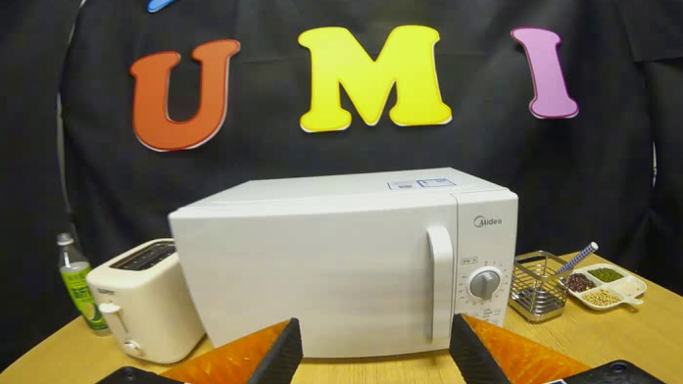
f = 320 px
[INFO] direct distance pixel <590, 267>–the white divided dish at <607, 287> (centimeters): 8.9
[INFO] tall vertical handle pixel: <440, 285>
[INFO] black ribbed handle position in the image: not in the image
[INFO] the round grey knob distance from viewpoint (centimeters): 30.7
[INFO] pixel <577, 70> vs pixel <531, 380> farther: pixel <577, 70>
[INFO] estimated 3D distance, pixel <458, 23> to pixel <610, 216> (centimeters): 75.4
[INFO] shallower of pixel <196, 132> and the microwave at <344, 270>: microwave at <344, 270>
